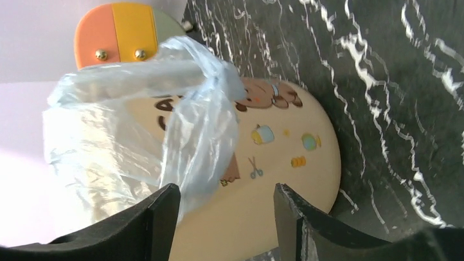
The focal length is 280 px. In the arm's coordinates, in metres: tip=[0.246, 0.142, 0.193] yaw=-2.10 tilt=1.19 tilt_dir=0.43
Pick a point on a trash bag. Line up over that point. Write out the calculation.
Trash bag: at (113, 164)
Going straight down, the gripper lands at: (427, 147)
Offset right in the image: about -0.069 m
Offset up in the image: about 0.001 m
Image right, in the arm's axes = (cos(yaw), sin(yaw)) = (cos(-2.10), sin(-2.10)) = (-0.505, -0.863)
Image up, in the arm's axes = (-sin(yaw), cos(yaw)) = (0.863, -0.505)
Move = offset right * image right + offset up * image up = -0.069 * (-0.505, -0.863) + 0.001 * (0.863, -0.505) = (0.036, 0.059) m
Goal = tip + move = (0.246, 0.142) + (0.036, 0.059) = (0.282, 0.201) m
Length of the move = sqrt(0.036^2 + 0.059^2) = 0.069 m
Lined up before moving (within 0.02 m)? 0.069 >= 0.02, so no
